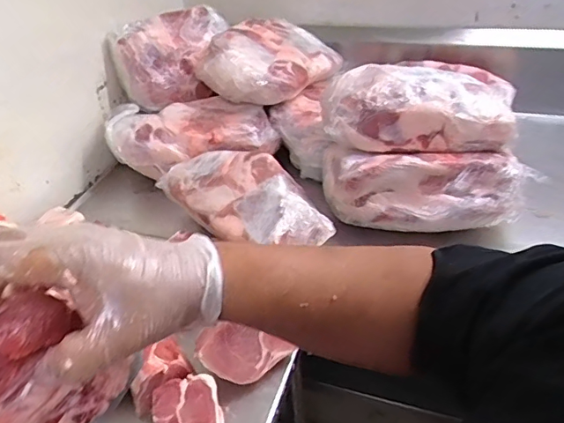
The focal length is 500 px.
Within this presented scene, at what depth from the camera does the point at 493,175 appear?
2.989 ft

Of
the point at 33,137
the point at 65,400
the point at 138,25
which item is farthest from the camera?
the point at 138,25

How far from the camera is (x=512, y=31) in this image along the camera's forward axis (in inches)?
52.90

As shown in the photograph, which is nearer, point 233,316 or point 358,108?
point 233,316

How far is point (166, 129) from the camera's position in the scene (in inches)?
43.32

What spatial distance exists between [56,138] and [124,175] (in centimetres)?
18.0

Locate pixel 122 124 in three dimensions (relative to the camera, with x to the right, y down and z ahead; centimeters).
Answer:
(-35.7, -19.4, 111.5)

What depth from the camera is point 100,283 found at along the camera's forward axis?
0.959 feet

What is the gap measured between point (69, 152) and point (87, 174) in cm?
8.0

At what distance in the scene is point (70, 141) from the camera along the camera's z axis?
1.116 m

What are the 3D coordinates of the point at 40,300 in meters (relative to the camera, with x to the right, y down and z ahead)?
(-0.143, 0.053, 0.297)

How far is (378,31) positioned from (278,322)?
1.267 m

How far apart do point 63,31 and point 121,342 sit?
37.18 inches

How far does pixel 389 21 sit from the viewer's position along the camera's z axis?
1.393 metres

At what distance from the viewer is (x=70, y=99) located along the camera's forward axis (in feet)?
3.577

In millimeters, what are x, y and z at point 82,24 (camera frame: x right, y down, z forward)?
(-430, -403, 1075)

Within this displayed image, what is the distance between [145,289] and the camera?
30.2 centimetres

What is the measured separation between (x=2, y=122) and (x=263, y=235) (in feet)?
1.852

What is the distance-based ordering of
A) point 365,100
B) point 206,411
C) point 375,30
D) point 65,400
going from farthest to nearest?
point 375,30
point 365,100
point 206,411
point 65,400

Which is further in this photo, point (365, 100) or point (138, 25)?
point (138, 25)

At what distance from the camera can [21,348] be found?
0.919 feet

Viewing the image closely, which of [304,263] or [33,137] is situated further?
[33,137]

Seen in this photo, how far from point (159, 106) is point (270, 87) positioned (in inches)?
10.91
